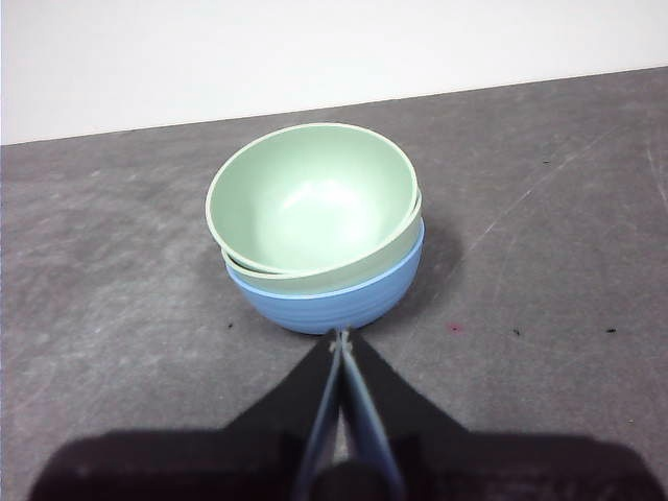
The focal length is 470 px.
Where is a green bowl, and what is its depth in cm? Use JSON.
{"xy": [314, 197], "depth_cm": 35.9}
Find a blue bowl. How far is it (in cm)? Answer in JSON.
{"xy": [351, 307], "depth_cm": 27.7}
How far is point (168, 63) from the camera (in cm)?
75.9
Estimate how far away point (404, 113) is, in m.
0.68
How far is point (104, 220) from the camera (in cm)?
53.6
